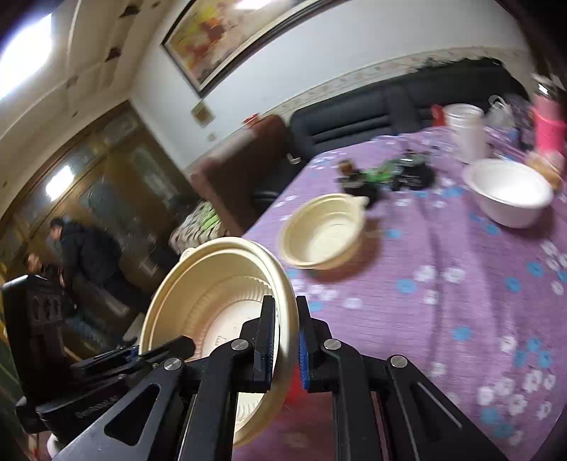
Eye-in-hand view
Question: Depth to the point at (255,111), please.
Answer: Roughly 1847 mm.

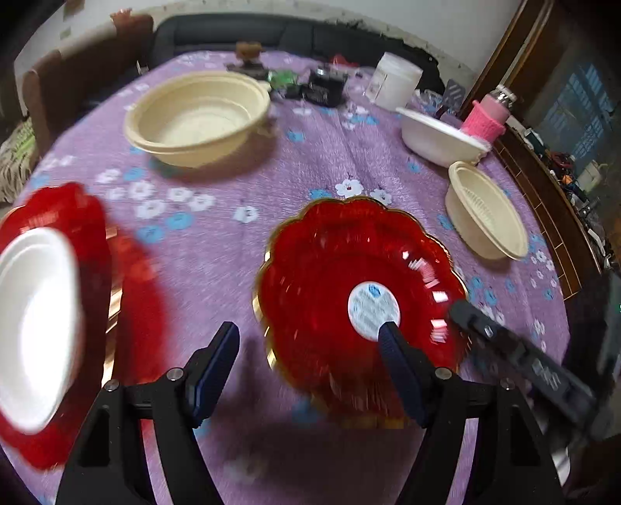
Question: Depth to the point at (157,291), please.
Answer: Roughly 137 mm.

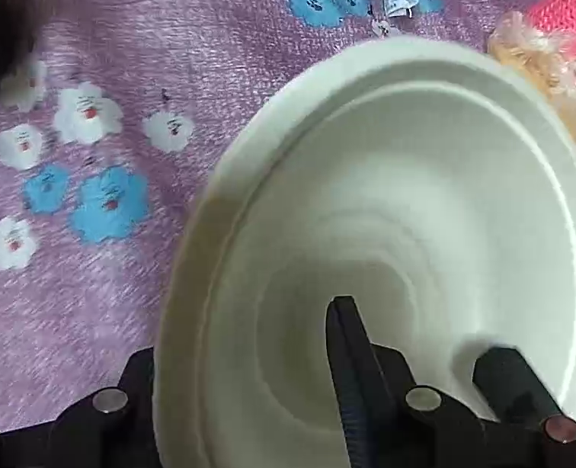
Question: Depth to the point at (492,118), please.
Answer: Roughly 136 mm.

